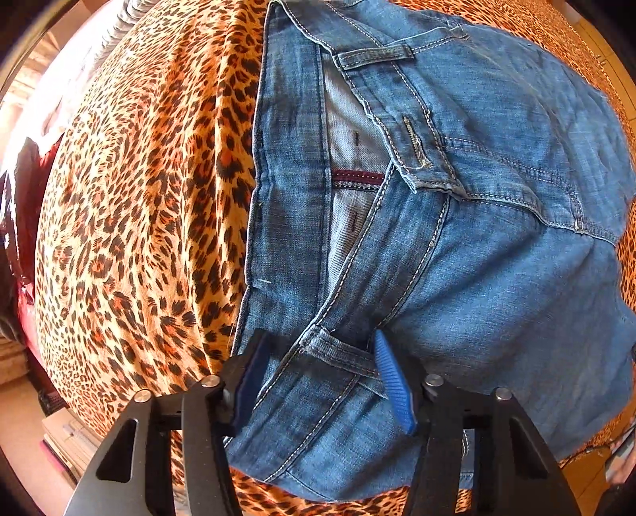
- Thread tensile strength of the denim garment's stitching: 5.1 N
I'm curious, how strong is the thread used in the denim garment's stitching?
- The stitching thread has a tensile strength of 5.1 N.
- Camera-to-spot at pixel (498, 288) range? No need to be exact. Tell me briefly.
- About 85 mm from the camera.
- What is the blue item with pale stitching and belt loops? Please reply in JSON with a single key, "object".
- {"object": "denim jeans"}
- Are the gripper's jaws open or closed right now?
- They're open.
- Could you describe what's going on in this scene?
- A folded blue denim garment lies on a surface covered in leopard-print fabric. A black two-fingered gripper with blue pads reaches in from the bottom of the view, over the waistband. Parts of a room, including some wooden flooring, show around the curved edges of the picture.
